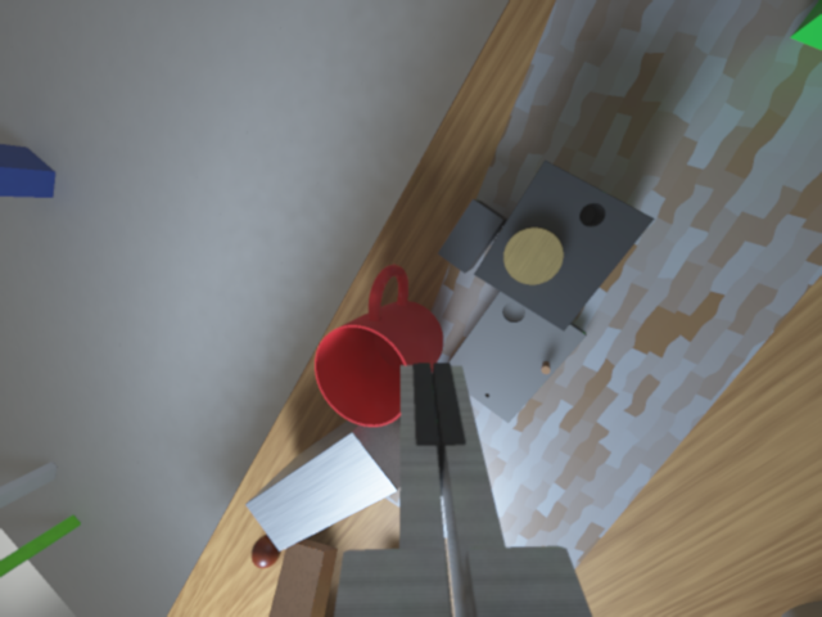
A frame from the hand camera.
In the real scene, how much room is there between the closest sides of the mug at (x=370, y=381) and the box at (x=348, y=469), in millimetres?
23 millimetres
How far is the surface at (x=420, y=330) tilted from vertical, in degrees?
2°
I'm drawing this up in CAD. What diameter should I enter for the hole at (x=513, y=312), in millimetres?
20 millimetres
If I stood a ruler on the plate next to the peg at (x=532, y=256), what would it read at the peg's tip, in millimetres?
7 millimetres
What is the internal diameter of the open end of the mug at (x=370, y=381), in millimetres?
84 millimetres
